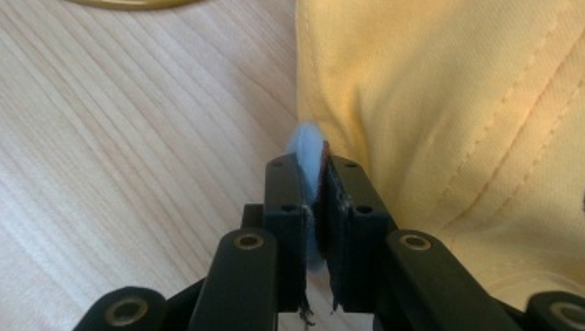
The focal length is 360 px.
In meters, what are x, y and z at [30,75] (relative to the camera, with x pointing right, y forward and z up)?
(-0.110, 0.144, 0.038)

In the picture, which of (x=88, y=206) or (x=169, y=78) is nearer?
(x=88, y=206)

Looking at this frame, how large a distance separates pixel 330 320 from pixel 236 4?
154 millimetres

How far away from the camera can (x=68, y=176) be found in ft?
0.45

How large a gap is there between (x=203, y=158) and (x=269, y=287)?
10.1 cm

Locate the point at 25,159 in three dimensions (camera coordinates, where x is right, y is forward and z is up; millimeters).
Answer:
(-105, 135, 2)

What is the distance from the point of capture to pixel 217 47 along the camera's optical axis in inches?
6.67

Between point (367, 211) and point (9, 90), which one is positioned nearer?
point (367, 211)

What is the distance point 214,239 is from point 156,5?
112mm

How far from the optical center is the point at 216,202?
0.487 feet

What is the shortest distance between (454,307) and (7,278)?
14.5 centimetres

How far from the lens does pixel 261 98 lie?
167mm

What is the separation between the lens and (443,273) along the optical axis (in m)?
0.06

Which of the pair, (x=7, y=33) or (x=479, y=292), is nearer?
(x=479, y=292)

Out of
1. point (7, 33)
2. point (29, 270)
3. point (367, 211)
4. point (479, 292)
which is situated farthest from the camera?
point (7, 33)

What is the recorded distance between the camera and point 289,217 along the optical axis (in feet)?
0.26

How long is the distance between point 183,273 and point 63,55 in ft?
0.35

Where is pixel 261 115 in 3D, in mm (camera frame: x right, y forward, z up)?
(-15, 165, 23)

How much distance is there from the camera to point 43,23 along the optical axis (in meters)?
0.15

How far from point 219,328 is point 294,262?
0.104ft

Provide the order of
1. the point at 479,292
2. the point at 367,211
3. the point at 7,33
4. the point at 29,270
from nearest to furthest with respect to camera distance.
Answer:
the point at 479,292
the point at 367,211
the point at 29,270
the point at 7,33

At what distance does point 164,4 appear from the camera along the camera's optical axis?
0.17 metres

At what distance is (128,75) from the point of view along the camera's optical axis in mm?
155
